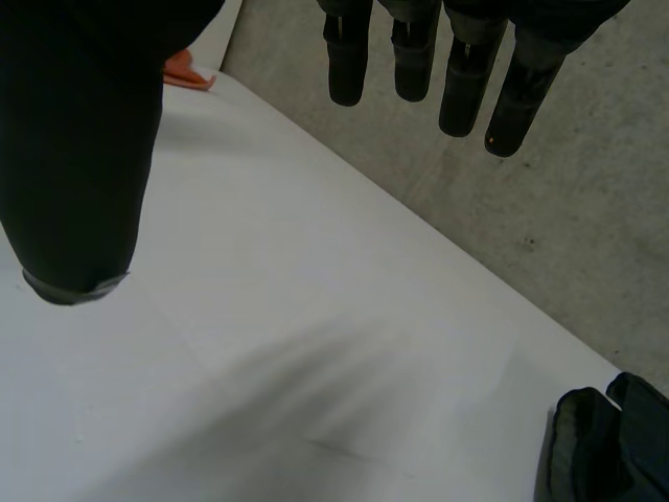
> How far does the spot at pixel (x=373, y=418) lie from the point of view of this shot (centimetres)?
Estimated at 28.9 centimetres.
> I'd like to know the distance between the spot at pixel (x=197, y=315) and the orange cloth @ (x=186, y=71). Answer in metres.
roughly 0.619 metres
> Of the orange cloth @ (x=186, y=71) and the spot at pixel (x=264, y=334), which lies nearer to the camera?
The spot at pixel (x=264, y=334), I think.
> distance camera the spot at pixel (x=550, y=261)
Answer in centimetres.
Somewhere near 62.9 centimetres.
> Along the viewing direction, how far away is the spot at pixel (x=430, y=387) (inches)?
The camera is 13.6 inches from the spot at pixel (x=430, y=387).
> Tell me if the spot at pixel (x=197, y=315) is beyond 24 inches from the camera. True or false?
false
